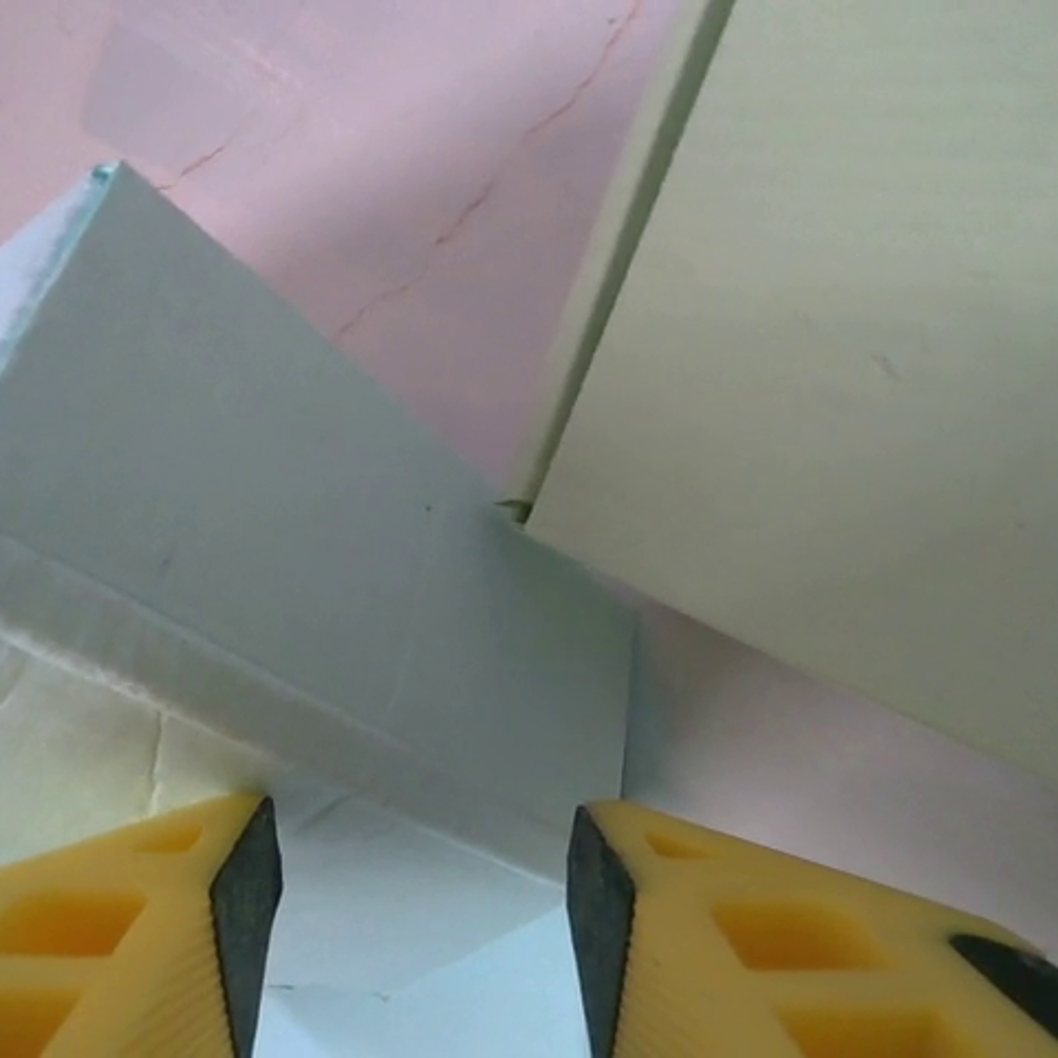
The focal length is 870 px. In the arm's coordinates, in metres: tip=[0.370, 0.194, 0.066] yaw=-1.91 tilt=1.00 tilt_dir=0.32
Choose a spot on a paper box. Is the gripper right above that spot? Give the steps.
Paper box: at (177, 563)
Going straight down, the gripper lands at: (465, 835)
Error right in the image ≈ -0.003 m
Error up in the image ≈ 0.027 m
Image right, in the arm's axes = (cos(yaw), sin(yaw)) = (cos(-1.91), sin(-1.91)) = (-0.333, -0.943)
Image up, in the arm's axes = (-sin(yaw), cos(yaw)) = (0.943, -0.333)
Move = error right × image right + error up × image up = -0.003 × (-0.333, -0.943) + 0.027 × (0.943, -0.333) = (0.026, -0.006) m
New position = tip + move = (0.370, 0.194) + (0.026, -0.006) = (0.396, 0.188) m
Distance to move = √(0.026² + (-0.006)²) = 0.027 m
Lined up (within 0.02 m)? 0.027 ≥ 0.02, so no
